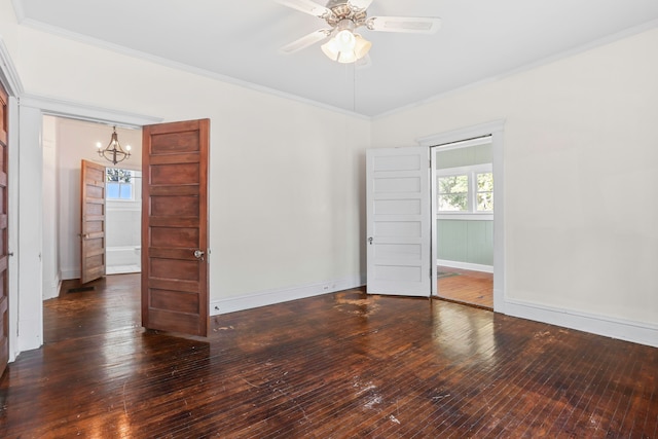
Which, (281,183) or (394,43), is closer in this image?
(394,43)

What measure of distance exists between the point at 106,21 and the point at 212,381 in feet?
10.5

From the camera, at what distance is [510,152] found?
3.83 meters

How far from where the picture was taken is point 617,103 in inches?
122

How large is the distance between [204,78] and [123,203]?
6.21m

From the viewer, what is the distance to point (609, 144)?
10.3ft

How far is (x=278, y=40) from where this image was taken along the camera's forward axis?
3.13 m

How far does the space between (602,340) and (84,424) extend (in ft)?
13.9

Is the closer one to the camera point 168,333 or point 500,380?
point 500,380

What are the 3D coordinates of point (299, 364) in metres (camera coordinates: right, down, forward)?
(-0.24, 1.20, 2.62)

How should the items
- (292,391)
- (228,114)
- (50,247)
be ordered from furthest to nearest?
(50,247) > (228,114) > (292,391)

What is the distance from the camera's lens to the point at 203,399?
2.12 meters

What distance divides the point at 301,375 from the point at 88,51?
3611 mm

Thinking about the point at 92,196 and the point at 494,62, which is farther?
the point at 92,196

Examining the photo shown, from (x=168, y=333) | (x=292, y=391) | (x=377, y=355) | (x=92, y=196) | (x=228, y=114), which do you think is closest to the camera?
(x=292, y=391)

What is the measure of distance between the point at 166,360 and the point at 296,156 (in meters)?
3.00

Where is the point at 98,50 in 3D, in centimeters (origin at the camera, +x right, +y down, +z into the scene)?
(-229, -167, 315)

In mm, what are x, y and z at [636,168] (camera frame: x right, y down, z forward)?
(2898, -484, 2990)

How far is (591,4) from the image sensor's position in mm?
2580

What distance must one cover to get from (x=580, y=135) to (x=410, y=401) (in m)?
3.18

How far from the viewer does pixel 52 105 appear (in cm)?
292

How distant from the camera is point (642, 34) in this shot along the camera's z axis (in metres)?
2.93

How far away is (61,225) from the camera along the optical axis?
584 centimetres
